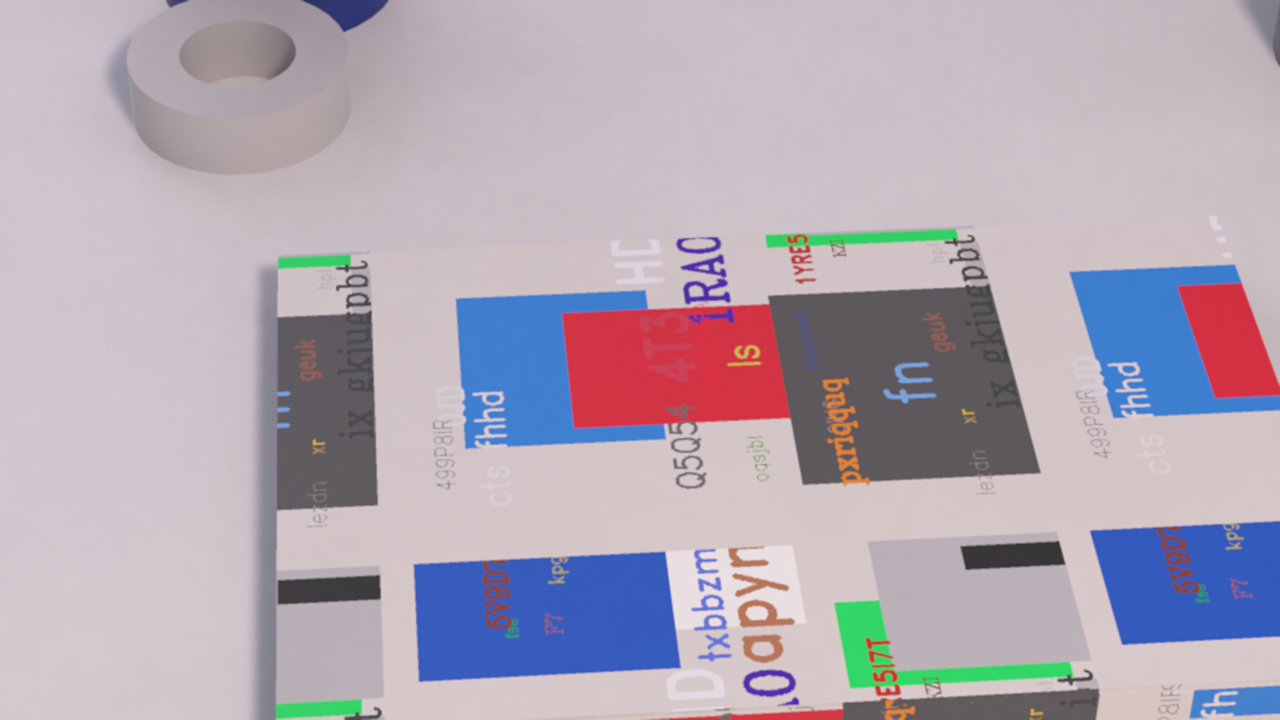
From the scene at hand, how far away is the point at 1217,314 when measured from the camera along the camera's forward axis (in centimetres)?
78.7

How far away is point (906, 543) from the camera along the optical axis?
28.43 inches

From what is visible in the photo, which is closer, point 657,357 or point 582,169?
point 657,357

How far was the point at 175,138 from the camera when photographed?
849 millimetres

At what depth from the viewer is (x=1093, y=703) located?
689 millimetres

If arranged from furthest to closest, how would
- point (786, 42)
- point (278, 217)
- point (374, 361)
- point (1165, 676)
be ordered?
point (786, 42), point (278, 217), point (374, 361), point (1165, 676)

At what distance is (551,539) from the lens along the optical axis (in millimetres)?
722

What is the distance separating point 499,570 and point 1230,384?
0.618 ft

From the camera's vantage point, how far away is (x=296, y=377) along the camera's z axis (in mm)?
764

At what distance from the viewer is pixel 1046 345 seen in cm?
77.7

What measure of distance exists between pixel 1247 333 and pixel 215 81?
0.979 ft

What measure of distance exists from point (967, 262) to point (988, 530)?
0.100 m

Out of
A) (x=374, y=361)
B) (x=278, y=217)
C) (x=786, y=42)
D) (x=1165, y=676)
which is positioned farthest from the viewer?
(x=786, y=42)

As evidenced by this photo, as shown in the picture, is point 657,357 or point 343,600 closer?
point 343,600

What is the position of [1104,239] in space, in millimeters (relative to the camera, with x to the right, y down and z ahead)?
(120, -31, 810)

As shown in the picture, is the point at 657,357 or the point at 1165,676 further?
the point at 657,357

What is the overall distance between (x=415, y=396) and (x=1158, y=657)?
0.621 feet

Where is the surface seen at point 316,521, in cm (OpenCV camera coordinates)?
(-7.5, 3.7, 72.5)

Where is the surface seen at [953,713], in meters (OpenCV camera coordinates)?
(0.069, 0.077, 0.688)

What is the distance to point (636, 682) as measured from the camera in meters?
0.687

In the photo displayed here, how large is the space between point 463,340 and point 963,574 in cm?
14.2

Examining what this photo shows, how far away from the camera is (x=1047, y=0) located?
922 millimetres

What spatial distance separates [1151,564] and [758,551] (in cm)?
9.0
